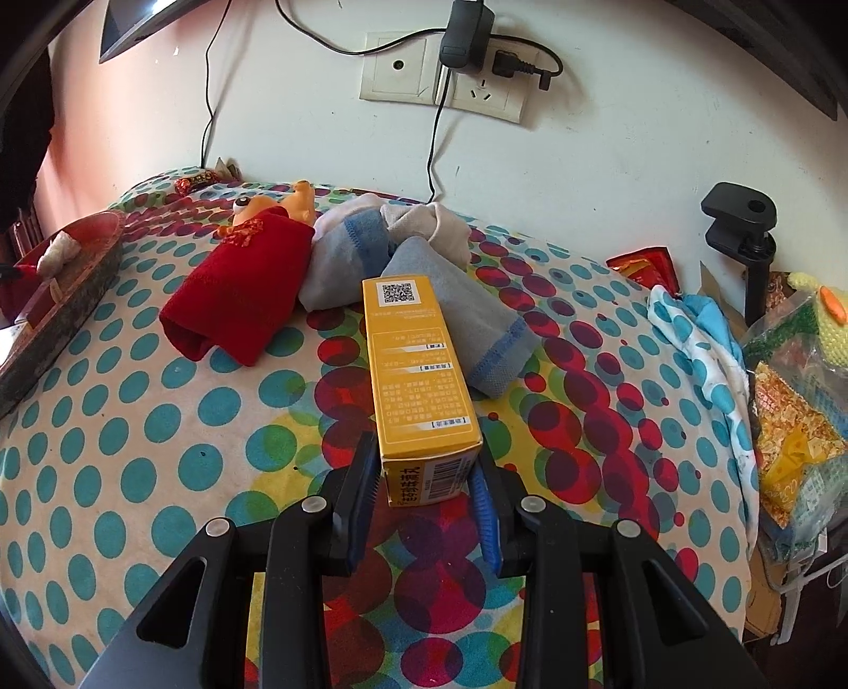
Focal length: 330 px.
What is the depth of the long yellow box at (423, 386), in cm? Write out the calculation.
True size ~ 2.9 cm
Endpoints: (372, 394), (464, 381)
Apparent size = sqrt((464 - 372)**2 + (394 - 381)**2) = 93 px
Depth = focal length * true size / apparent size = 330 * 2.9 / 93 = 10.3 cm
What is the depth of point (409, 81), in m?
0.230
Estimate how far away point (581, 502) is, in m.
0.129
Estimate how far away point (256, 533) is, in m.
0.066
